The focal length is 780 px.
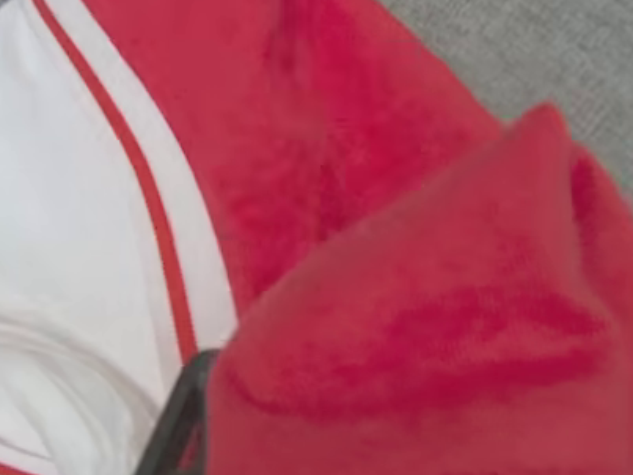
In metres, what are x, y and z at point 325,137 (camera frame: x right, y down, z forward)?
(0.001, -0.020, 0.161)

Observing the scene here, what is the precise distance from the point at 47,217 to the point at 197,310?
43mm

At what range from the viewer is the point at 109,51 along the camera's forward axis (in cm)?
16.8

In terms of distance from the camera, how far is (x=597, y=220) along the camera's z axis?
147 mm

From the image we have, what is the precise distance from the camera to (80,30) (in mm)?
170

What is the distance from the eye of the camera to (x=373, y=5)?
0.164 m

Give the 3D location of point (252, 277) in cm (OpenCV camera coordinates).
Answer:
(-1.3, 0.8, 15.6)

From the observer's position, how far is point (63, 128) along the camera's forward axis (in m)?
0.171

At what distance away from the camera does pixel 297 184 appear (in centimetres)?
15.8

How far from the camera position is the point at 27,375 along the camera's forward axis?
172mm

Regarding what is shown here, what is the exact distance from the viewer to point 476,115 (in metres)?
0.156

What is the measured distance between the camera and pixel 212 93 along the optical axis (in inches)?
6.37

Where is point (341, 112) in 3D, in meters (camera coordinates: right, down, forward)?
(0.004, -0.025, 0.161)
